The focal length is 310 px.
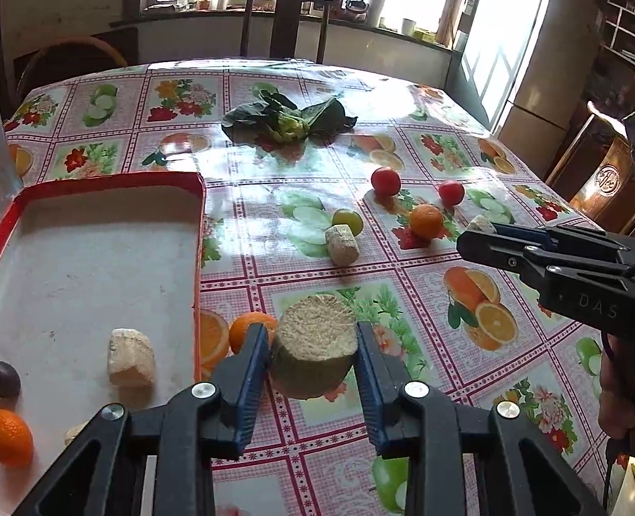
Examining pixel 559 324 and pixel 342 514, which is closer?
pixel 342 514

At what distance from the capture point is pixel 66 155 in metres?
0.280

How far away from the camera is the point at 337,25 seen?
1.242 m

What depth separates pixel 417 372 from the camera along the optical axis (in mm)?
199

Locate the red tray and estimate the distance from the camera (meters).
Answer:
[71, 183], 0.220 meters

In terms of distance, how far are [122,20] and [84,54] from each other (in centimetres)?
26.5

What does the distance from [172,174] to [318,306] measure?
20.6cm

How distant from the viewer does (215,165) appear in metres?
0.315

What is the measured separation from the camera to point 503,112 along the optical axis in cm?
119.6

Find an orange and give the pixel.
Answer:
(8, 438)

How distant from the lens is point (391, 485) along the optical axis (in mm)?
144

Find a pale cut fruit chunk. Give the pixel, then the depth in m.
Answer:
(314,349), 0.104 m

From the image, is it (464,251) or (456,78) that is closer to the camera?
(464,251)

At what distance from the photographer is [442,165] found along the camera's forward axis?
41.3 centimetres

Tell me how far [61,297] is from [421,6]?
6.582 ft

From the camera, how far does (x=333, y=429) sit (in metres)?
0.165

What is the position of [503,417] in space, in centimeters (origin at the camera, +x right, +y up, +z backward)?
(4.9, -4.2, -6.3)

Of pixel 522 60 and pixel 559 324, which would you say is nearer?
pixel 559 324

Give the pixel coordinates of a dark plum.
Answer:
(1,378)

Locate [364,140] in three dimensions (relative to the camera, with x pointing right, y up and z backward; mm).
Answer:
(65, 160, -402)

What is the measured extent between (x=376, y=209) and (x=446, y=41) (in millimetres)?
1827
